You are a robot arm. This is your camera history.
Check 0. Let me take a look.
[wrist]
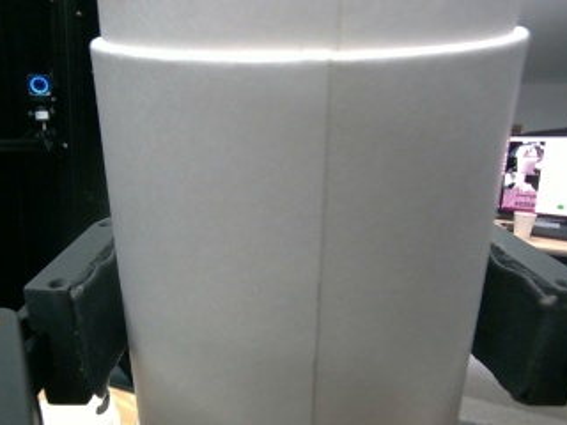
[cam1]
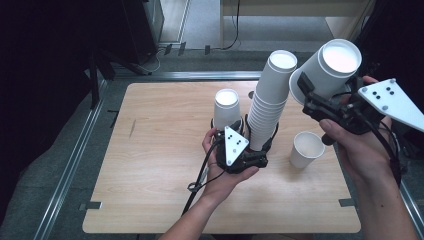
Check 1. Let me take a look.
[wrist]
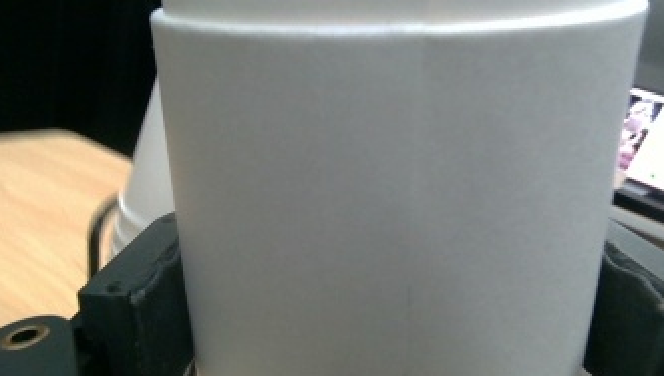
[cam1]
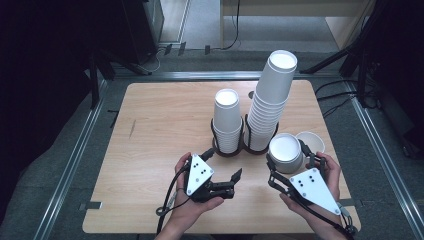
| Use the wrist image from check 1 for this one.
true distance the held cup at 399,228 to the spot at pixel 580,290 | 3.2 centimetres. |
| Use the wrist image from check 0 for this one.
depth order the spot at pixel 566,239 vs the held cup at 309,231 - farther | The spot at pixel 566,239. |
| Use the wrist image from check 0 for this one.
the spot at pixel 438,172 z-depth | 4.9 centimetres. |
